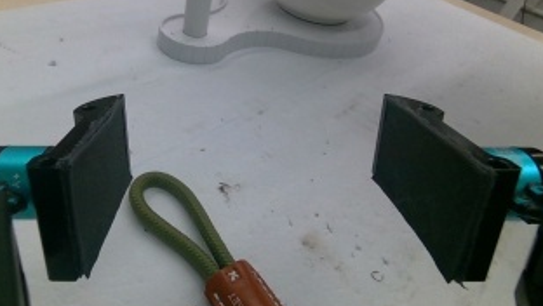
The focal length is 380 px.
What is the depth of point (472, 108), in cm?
31.4
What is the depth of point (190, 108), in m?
0.251
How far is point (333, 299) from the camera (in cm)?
16.5
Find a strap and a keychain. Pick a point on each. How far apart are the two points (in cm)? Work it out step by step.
Strap: pixel (207, 263), depth ≈ 16.2 cm
Keychain: pixel (239, 294), depth ≈ 14.7 cm
Gap across the image ≈ 1.4 cm
Depth gap = 16.2 - 14.7 = 1.5 cm
Total distance = √(gap across the image² + depth gap²) = √(1.4² + 1.5²) = 2.1 cm
